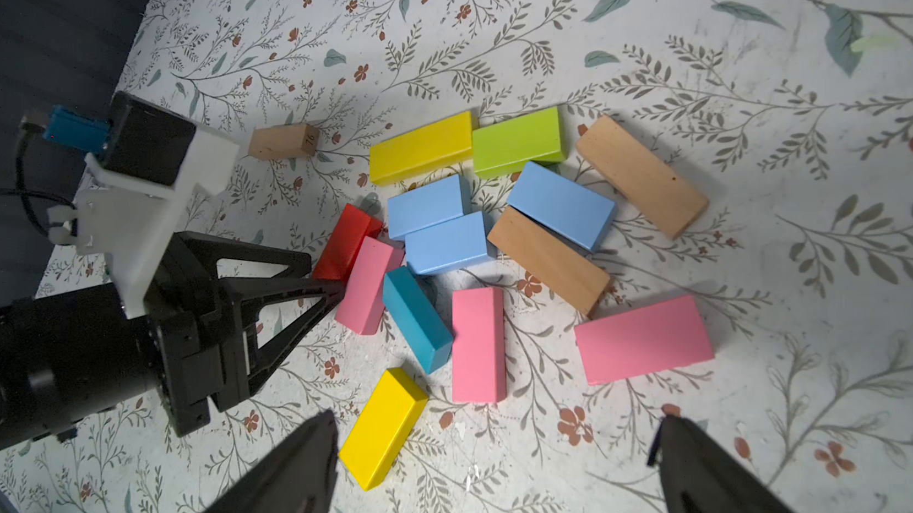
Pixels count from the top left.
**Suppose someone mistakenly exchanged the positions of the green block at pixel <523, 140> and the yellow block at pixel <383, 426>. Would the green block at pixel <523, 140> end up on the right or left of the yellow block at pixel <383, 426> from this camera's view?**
Left.

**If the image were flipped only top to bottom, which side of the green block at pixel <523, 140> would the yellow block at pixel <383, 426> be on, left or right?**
Left.

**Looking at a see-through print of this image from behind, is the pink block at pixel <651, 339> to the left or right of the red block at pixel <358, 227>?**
Left.

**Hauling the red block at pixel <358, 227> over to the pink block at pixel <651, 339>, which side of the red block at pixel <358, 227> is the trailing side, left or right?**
Left.

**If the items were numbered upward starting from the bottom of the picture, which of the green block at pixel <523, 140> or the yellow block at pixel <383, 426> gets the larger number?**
The green block.

